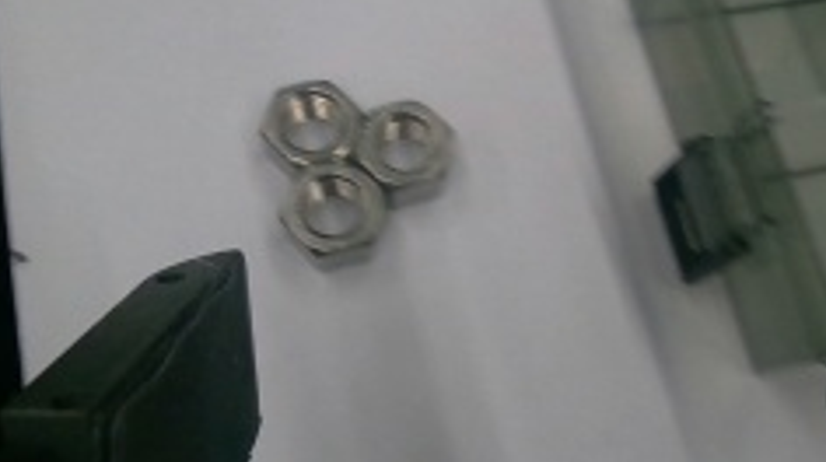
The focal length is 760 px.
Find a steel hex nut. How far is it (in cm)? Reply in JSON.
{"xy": [313, 117], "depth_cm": 18.3}
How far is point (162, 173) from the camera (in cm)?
17.7
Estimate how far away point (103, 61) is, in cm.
18.4
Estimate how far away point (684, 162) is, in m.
0.165
